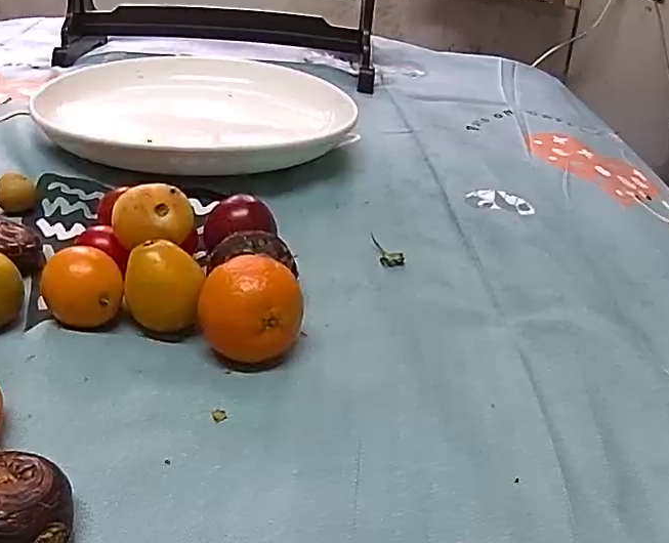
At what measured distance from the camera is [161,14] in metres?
0.695

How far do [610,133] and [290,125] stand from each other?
42.6 cm

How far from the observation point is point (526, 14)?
1266mm

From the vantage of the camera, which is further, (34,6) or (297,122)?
(34,6)

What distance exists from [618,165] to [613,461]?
0.414 m

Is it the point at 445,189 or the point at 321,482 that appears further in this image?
the point at 445,189

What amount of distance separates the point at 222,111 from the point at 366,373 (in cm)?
33.7

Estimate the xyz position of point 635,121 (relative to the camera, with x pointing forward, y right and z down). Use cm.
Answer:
(135.5, 73.1, -37.2)

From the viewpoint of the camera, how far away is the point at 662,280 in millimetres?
403

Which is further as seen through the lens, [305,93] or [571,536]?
[305,93]

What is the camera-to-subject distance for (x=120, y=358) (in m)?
0.256

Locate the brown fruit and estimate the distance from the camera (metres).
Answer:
(6,510), 0.157 metres

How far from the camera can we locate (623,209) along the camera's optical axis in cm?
48.8

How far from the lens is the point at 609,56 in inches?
50.66

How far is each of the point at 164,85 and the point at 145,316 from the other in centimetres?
36.4

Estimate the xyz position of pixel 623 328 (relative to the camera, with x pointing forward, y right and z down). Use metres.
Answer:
(0.342, 0.172, 0.026)

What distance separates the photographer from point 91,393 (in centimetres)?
23.5

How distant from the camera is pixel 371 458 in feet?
0.758
